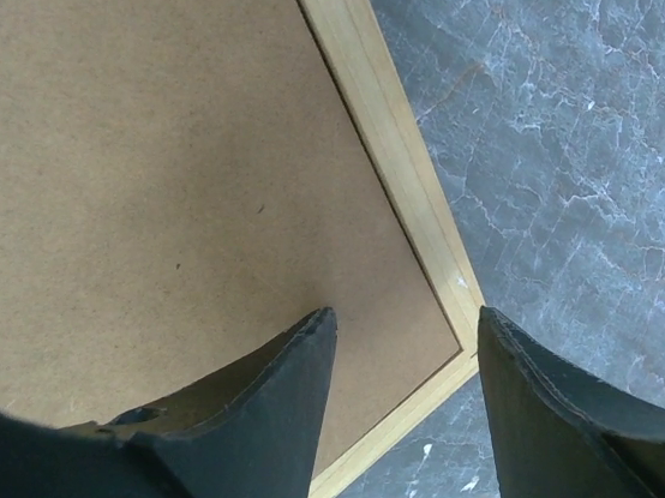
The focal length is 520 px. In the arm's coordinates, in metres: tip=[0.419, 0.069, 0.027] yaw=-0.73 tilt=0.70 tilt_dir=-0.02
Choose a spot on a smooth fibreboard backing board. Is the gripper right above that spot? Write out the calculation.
Smooth fibreboard backing board: at (149, 210)
Spot straight below the gripper: (374, 296)
Gap right in the picture ≈ -0.057 m
Gap up in the picture ≈ 0.041 m
Picture right, in the arm's axes = (cos(yaw), sin(yaw)) = (cos(-0.73), sin(-0.73)) = (0.745, -0.667)
Picture up, in the arm's axes = (-sin(yaw), cos(yaw)) = (0.667, 0.745)
Move = gap right × picture right + gap up × picture up = -0.057 × (0.745, -0.667) + 0.041 × (0.667, 0.745) = (-0.015, 0.069) m
Goal = tip + move = (0.419, 0.069) + (-0.015, 0.069) = (0.404, 0.138) m
Length of the move = √((-0.015)² + 0.069²) = 0.071 m
Lined up (within 0.02 m)? 0.071 ≥ 0.02, so no
